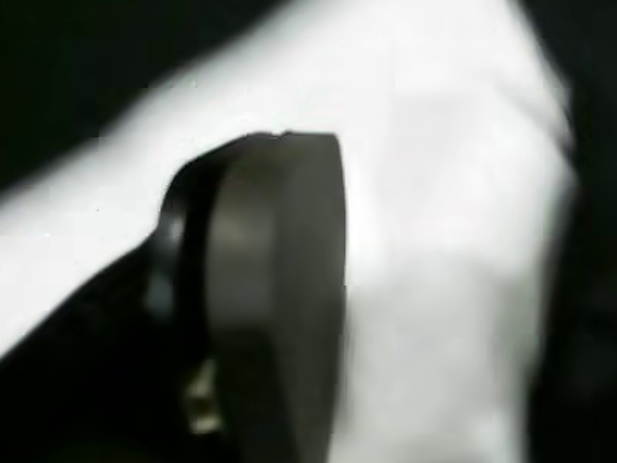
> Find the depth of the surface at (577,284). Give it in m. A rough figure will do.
0.13 metres
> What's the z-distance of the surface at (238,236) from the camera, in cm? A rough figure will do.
8 centimetres
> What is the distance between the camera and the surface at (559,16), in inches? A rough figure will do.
5 inches
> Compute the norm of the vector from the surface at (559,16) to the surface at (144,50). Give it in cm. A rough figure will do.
9 centimetres
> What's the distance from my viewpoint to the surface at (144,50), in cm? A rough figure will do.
18 centimetres
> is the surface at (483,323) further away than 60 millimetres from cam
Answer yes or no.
Yes
